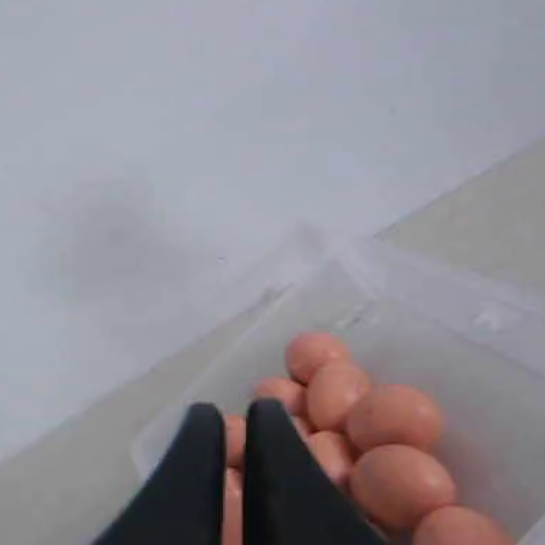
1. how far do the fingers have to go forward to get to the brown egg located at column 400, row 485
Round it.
19 cm
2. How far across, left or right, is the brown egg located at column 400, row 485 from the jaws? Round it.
Right: 8 cm
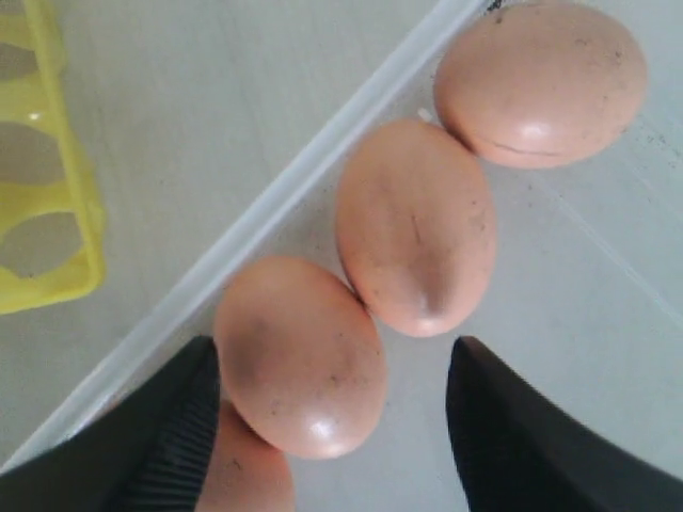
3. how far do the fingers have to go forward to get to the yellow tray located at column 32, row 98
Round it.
6 cm
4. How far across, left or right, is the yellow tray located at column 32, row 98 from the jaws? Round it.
Left: 9 cm
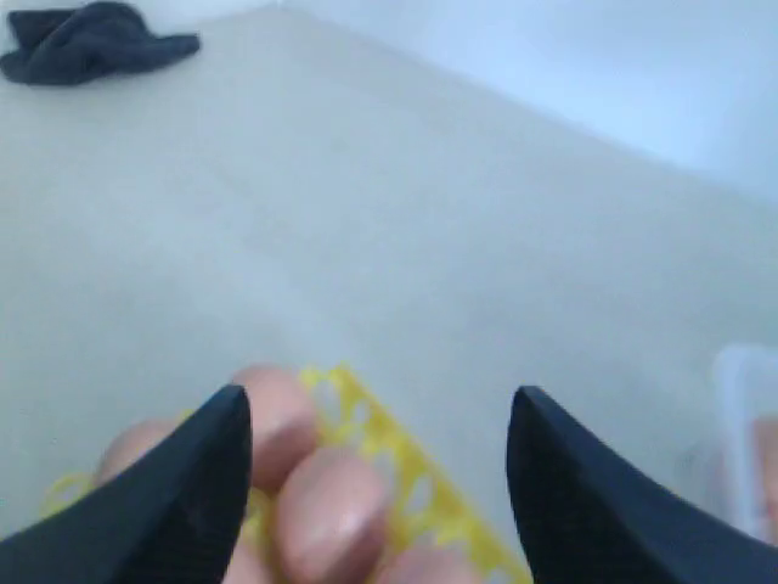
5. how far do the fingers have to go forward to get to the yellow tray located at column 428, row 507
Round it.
11 cm
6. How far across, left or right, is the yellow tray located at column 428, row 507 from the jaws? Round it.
Right: 2 cm
